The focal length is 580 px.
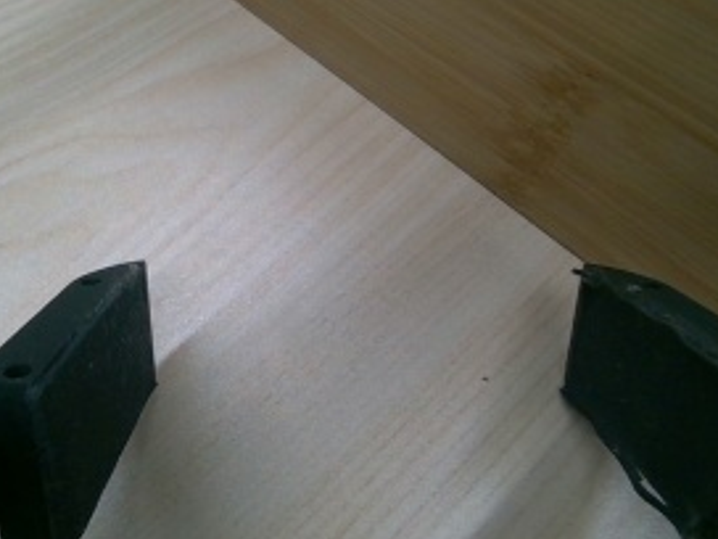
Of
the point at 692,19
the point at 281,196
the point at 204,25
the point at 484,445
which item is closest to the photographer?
the point at 692,19

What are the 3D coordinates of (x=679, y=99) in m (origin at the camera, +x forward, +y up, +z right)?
(0.084, 0.024, 0.045)

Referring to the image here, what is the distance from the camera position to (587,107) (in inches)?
3.77

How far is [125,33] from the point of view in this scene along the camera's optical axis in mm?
144

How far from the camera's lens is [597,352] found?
0.09 m

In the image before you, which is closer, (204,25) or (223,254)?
(223,254)

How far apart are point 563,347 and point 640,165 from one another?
0.04 metres

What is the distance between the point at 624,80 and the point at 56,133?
11.6cm

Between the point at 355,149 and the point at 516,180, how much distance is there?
0.116ft

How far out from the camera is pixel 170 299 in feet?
0.36

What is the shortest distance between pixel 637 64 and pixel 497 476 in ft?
0.22

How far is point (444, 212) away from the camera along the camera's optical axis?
122mm

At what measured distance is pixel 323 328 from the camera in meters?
0.11

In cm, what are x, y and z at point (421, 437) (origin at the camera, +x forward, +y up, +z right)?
(9.9, -2.9, 1.0)

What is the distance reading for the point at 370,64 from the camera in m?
0.13

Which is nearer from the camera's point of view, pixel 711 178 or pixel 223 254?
pixel 711 178

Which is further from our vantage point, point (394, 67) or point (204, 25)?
point (204, 25)

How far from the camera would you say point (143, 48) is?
0.465 feet

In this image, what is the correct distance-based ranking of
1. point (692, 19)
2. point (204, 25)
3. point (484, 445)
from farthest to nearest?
point (204, 25) > point (484, 445) > point (692, 19)

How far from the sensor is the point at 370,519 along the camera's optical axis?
9.2 cm

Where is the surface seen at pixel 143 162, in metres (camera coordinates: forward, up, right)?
(0.124, 0.024, -0.048)

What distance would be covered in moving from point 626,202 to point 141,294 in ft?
0.27
